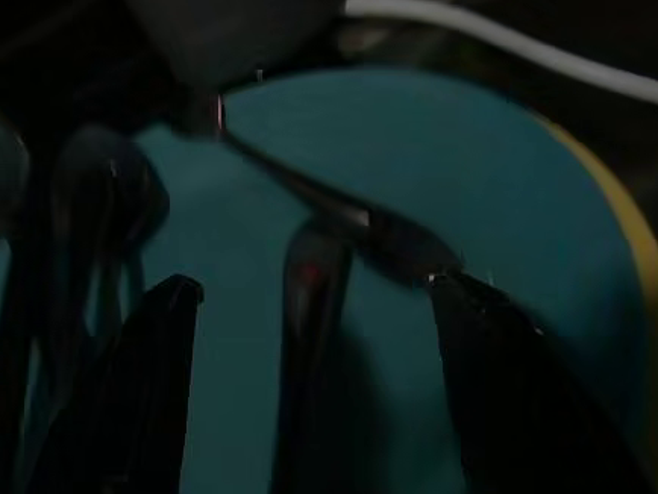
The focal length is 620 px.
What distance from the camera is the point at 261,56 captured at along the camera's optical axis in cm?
32.8

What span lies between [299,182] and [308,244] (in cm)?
2.1

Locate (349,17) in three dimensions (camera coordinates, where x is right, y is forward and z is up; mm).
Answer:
(12, 354, 134)

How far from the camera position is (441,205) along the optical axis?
0.535ft

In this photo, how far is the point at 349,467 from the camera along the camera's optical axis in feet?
0.438

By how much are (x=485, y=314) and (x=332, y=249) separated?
86 millimetres

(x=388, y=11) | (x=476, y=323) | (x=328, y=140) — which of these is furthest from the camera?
(x=388, y=11)

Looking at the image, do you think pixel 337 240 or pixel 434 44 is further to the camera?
pixel 434 44

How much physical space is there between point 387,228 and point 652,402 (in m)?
0.075

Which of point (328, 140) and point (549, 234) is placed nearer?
point (549, 234)

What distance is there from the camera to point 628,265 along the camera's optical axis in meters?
0.122

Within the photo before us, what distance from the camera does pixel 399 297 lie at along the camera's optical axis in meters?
0.157

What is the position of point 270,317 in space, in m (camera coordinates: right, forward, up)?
(-0.017, 0.176, -0.020)

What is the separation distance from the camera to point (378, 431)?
136mm

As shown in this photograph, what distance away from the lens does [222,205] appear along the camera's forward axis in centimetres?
20.7

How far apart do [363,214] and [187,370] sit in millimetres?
91

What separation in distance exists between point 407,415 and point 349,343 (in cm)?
2.6

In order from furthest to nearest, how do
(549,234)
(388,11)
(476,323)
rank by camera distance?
1. (388,11)
2. (549,234)
3. (476,323)

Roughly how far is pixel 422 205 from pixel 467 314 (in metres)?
0.071

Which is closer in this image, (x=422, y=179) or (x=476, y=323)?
(x=476, y=323)

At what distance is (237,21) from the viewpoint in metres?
0.313

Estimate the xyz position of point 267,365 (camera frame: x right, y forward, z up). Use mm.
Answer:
(-16, 164, -31)

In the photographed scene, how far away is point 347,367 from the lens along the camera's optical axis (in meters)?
0.150
